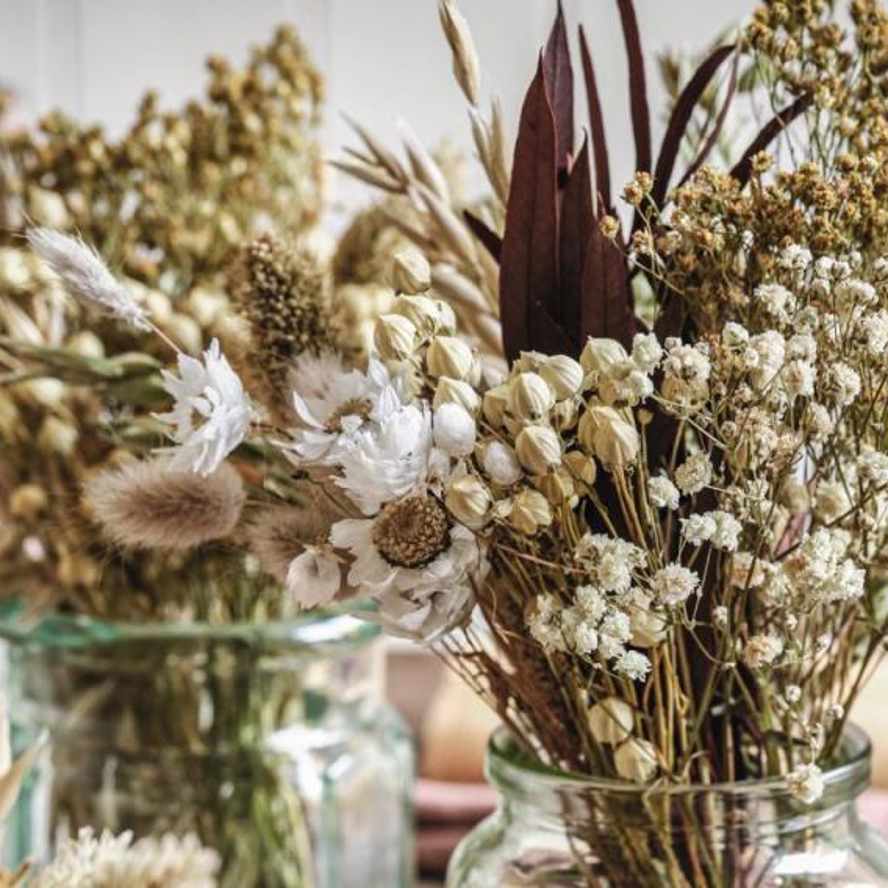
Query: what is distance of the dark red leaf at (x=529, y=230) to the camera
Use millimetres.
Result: About 762 millimetres.
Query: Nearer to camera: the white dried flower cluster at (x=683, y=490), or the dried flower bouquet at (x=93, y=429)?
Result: The closer one is the white dried flower cluster.
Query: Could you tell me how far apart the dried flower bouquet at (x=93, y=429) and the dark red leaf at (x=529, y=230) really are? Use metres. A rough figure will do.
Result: approx 0.19 metres
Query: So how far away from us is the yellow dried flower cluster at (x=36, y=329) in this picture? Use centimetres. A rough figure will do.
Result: Roughly 92 centimetres.
